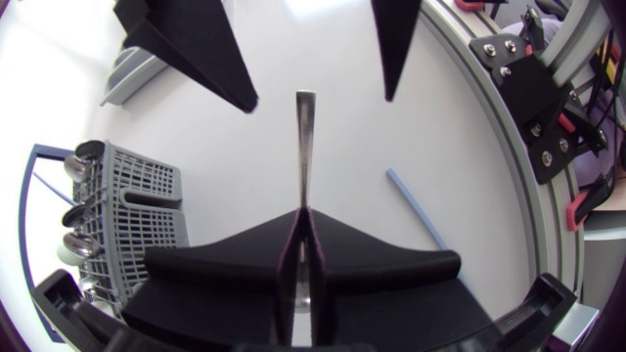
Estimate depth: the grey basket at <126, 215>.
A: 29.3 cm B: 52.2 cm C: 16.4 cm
C
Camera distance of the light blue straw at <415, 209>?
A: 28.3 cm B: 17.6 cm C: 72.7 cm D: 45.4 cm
B
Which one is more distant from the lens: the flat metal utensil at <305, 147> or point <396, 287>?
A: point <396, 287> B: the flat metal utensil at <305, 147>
B
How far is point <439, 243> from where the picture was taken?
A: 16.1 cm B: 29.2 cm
A
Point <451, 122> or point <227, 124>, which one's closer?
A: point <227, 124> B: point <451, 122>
B
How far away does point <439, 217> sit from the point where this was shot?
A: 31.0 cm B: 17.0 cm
B
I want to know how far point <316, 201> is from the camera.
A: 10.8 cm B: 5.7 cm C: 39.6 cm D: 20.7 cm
D
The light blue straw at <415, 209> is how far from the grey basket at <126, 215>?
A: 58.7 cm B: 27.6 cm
B
